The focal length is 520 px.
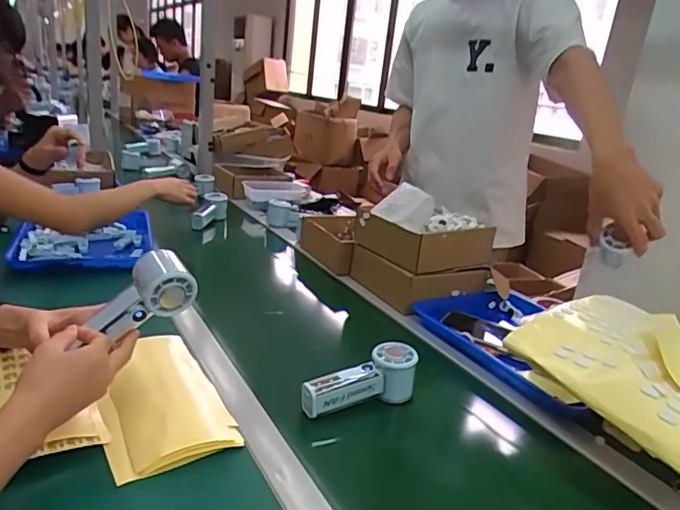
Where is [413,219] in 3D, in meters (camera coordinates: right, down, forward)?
(0.129, -0.063, 0.915)

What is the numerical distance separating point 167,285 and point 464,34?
2.926 ft

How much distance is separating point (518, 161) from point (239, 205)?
0.734 meters

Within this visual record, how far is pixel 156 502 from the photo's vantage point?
0.484 m

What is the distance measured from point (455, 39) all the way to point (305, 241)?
0.558m

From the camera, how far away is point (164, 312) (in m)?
0.575

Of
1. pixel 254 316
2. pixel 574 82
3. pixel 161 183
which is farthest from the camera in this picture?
pixel 254 316

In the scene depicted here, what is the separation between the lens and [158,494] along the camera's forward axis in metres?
0.490

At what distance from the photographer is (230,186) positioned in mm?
1551

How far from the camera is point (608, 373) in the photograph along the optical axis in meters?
0.563

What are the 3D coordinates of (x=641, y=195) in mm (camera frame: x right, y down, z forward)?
(416, -82, 717)

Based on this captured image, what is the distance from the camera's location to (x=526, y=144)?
1102mm

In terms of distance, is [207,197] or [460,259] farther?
[207,197]

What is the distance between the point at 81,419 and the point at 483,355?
1.783 ft

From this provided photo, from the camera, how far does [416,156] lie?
1.276 metres

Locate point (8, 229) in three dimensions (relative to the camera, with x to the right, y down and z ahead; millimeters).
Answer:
(-670, -52, 1053)

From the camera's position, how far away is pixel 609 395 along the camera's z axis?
0.535 metres

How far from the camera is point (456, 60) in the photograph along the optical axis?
1191mm

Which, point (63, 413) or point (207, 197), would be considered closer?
point (63, 413)

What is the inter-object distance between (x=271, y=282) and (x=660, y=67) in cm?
101.7

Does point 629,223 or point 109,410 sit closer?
point 109,410

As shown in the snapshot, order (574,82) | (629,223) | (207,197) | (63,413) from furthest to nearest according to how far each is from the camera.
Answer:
1. (207,197)
2. (574,82)
3. (629,223)
4. (63,413)

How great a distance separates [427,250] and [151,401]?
1.652 feet
